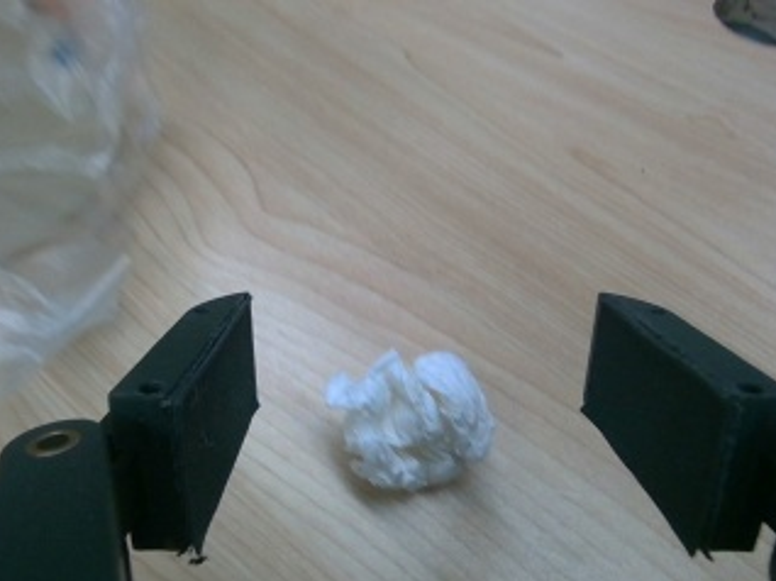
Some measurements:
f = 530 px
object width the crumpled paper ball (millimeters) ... 40
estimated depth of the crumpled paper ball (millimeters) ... 136
